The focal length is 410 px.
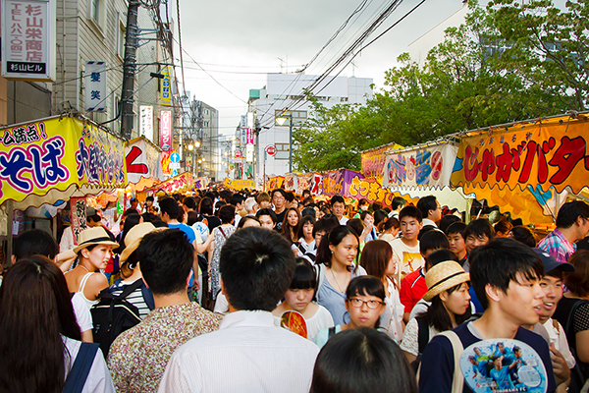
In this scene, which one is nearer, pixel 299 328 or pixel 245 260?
pixel 245 260

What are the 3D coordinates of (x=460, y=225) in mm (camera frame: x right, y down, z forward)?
(2277, 396, 5574)

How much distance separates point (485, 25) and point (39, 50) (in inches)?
768

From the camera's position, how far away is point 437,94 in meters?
19.2

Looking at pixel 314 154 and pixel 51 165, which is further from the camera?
pixel 314 154

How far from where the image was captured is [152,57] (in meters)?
31.6

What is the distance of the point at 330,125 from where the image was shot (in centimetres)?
3033

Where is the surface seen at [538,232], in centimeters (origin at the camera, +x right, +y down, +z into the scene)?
(625, 92, 1045)

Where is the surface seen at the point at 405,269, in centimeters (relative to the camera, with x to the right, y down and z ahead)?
(153, 100, 559)

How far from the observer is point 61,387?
195 cm

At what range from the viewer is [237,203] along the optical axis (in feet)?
31.9

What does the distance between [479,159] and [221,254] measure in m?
6.21

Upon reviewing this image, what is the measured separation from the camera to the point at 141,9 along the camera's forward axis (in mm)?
26469

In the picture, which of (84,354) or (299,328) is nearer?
(84,354)

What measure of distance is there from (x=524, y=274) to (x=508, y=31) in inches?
551

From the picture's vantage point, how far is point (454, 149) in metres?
7.94

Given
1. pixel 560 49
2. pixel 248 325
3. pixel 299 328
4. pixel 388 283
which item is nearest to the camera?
pixel 248 325

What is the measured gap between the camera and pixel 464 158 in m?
7.61

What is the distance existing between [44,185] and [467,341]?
512cm

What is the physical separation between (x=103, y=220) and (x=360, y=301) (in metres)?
7.60

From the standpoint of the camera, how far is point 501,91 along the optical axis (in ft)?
50.2

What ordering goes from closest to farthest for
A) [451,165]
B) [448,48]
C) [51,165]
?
[51,165], [451,165], [448,48]

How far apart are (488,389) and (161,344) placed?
1.72 m
